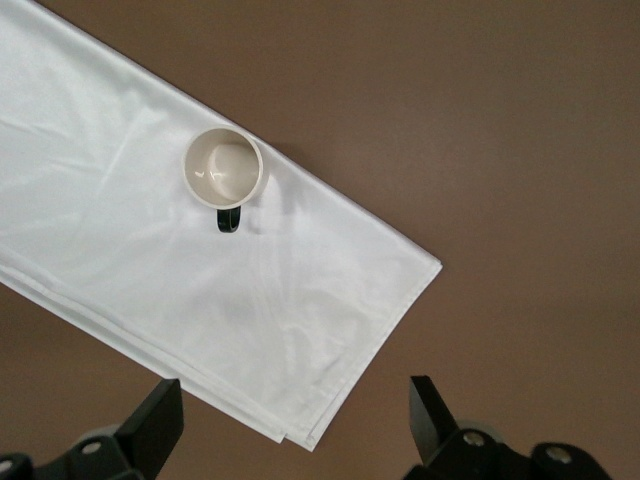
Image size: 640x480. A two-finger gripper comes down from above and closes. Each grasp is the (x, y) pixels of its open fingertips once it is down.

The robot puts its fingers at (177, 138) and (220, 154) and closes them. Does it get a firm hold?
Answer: Yes

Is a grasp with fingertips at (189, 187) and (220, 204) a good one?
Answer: No

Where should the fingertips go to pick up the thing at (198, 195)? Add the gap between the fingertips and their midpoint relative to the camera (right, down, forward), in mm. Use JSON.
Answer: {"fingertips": [[171, 160], [211, 167]], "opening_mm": 51, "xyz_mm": [-163, -97, 480]}

